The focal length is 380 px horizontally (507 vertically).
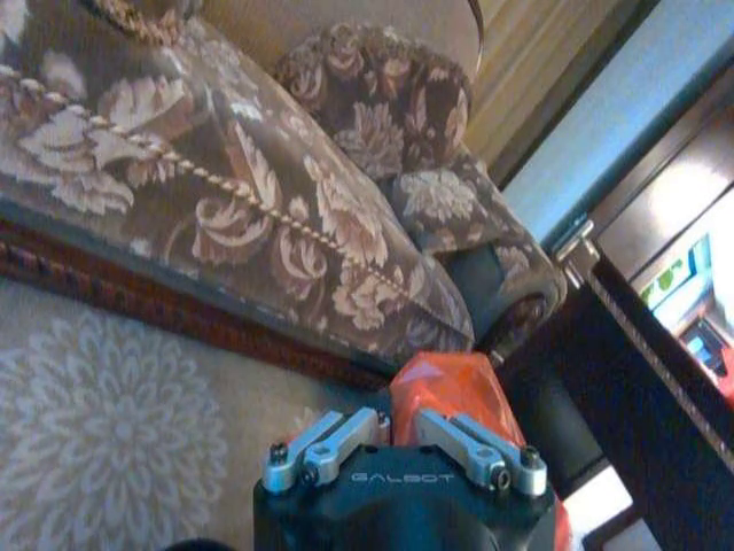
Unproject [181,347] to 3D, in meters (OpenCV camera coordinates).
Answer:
(-0.480, 0.128, 0.939)

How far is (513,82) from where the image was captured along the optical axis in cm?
272.4

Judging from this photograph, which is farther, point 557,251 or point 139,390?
point 557,251

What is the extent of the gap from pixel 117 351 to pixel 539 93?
117.96 inches

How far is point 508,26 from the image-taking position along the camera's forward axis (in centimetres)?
245.9

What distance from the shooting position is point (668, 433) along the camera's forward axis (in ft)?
1.824

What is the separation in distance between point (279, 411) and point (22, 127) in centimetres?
74.7

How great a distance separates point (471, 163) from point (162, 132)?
138.4 centimetres

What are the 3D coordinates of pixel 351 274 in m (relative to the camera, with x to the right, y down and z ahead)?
(-0.047, -0.009, 0.870)

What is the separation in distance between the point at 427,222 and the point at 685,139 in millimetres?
1760

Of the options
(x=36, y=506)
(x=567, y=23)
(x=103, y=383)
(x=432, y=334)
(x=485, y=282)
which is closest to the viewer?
(x=36, y=506)

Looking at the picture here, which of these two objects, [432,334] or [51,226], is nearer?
[51,226]

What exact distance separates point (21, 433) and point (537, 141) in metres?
2.982

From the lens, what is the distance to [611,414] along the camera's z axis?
1.996 feet

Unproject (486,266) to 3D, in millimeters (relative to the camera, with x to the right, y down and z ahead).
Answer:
(421, -36, 1366)

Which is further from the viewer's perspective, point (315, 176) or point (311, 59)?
point (311, 59)

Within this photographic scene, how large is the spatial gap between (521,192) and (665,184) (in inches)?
32.86

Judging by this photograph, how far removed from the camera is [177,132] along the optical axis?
59.8 centimetres

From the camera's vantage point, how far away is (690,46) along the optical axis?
2.015 metres

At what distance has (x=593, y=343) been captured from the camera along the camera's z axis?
0.650 meters

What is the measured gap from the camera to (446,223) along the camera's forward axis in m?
1.329

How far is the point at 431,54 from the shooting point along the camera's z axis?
4.798ft

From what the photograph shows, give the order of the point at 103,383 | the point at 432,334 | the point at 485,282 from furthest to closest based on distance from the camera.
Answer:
1. the point at 485,282
2. the point at 432,334
3. the point at 103,383
